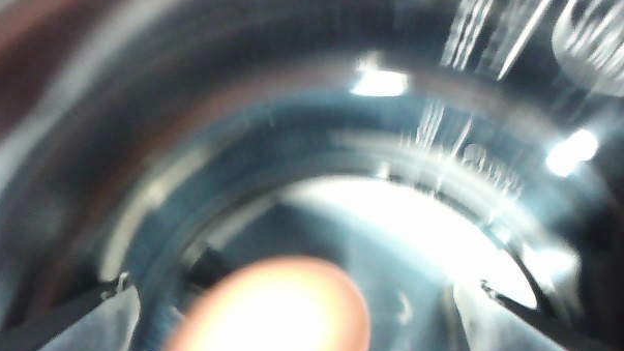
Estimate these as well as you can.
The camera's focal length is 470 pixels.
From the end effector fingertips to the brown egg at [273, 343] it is 0.040 m.
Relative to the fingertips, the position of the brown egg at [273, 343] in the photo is lower.
